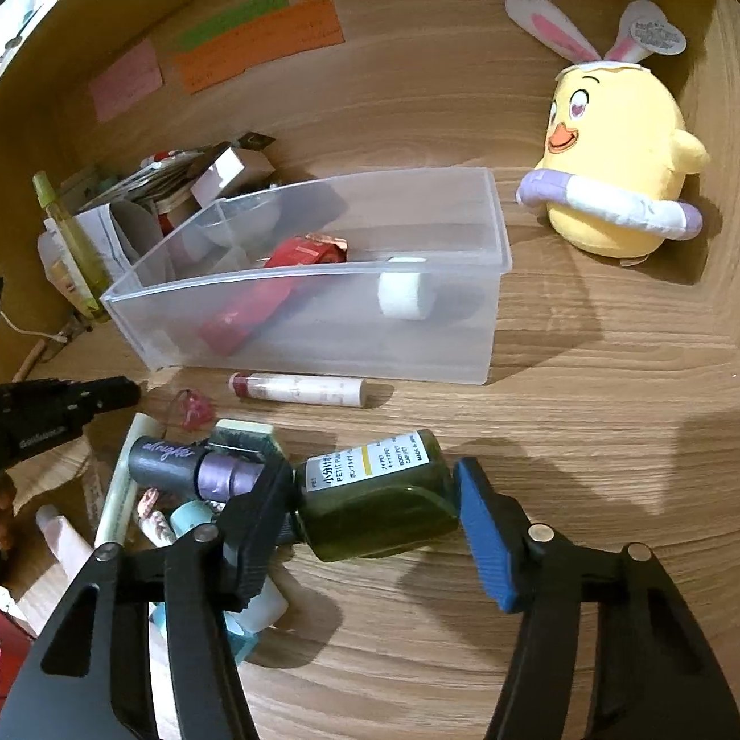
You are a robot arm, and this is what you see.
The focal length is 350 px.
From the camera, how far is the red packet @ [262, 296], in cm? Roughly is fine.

It's roughly 17 cm from the lens.

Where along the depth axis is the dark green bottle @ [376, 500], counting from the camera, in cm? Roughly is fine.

The dark green bottle @ [376, 500] sits about 10 cm away.

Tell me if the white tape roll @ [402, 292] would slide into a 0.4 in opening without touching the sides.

no

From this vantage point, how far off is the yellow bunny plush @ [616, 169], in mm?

It's about 161 mm away.

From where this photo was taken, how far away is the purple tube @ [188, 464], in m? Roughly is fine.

I'd say 0.14 m.

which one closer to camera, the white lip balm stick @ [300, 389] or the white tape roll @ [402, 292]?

The white tape roll is nearer the lens.

